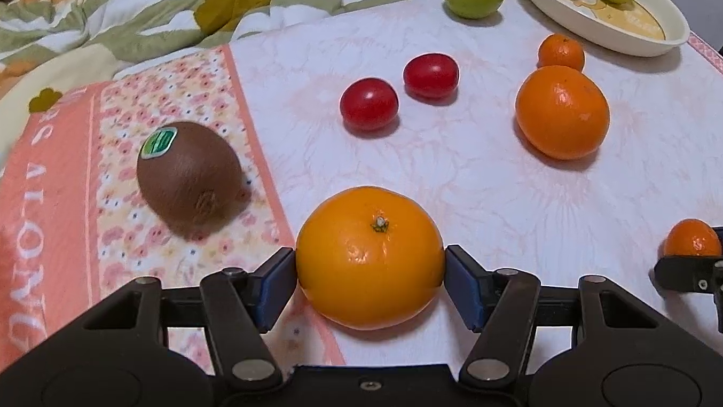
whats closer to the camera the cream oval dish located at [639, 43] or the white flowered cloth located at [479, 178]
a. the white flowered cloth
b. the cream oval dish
a

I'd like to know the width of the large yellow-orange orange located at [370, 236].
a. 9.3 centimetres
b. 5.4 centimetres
b

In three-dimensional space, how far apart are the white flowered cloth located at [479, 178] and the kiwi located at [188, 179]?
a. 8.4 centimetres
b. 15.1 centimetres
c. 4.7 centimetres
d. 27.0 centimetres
b

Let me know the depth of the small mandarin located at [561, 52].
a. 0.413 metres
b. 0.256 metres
b

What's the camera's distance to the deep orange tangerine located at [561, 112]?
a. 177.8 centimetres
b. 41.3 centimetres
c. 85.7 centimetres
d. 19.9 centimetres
d

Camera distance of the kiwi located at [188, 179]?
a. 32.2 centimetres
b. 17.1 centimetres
b

